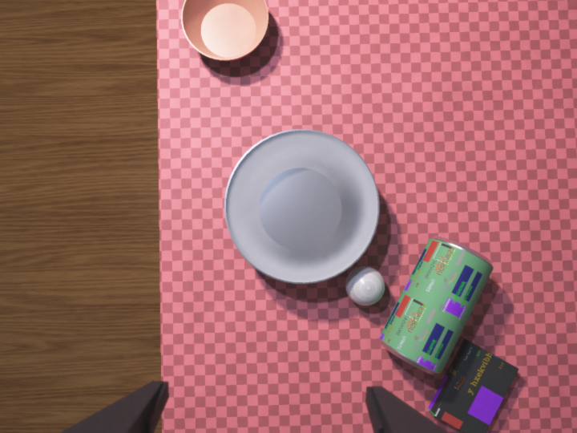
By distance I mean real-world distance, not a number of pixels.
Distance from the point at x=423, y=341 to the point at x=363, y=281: 77 millimeters
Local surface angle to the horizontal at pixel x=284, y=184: 0°
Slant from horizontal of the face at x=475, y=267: 12°
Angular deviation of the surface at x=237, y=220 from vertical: 31°
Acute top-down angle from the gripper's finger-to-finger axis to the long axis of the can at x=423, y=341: 64°
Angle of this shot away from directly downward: 3°
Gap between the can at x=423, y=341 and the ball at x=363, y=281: 16 millimeters
